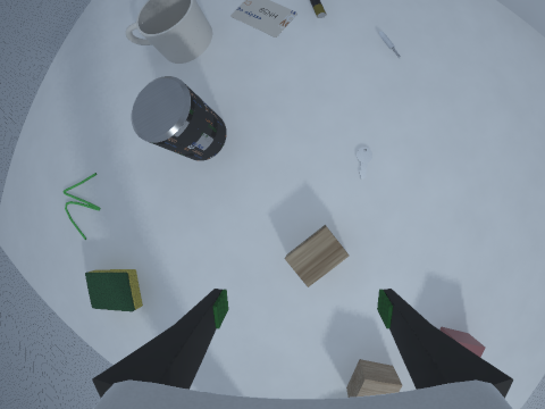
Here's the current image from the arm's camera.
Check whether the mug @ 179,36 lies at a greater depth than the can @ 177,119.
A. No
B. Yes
B

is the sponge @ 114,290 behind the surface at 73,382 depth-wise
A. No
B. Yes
A

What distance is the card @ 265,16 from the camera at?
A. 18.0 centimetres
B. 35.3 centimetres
B

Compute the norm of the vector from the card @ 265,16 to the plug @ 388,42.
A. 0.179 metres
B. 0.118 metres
A

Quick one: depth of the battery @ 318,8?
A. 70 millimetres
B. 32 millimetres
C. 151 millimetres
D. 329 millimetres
D

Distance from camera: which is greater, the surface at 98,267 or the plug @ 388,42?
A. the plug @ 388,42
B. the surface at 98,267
B

